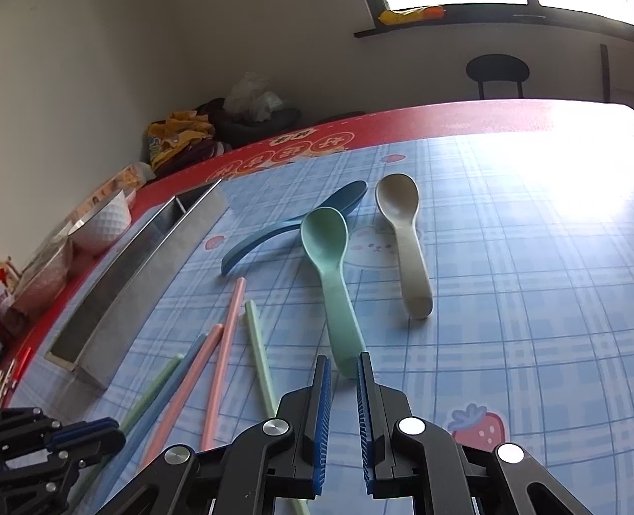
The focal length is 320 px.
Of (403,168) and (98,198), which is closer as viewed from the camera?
(403,168)

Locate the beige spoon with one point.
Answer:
(405, 238)

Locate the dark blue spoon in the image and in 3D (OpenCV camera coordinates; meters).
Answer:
[295,228], at (-0.019, -0.025, 0.265)

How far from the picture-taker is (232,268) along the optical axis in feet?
0.87

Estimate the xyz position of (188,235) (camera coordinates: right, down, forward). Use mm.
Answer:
(-140, -26, 325)

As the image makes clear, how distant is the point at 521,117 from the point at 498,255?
1.113 ft

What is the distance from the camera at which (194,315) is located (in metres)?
0.24

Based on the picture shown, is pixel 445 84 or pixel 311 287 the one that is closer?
pixel 311 287

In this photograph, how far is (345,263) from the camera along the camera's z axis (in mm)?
226

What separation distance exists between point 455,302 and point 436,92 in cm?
119.8

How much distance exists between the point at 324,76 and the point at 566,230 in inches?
48.41

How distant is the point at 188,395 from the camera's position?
6.91 inches

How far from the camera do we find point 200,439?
148mm

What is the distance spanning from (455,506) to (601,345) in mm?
132

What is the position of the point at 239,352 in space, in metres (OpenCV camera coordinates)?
(-0.051, 0.060, 0.192)

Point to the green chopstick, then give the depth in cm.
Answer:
(152,387), 19.2 cm

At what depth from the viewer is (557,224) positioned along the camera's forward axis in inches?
7.16

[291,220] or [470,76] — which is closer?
[291,220]

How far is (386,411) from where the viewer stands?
0.265 ft

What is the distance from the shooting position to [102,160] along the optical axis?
0.85m

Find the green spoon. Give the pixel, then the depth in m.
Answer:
(331, 264), 0.207 m
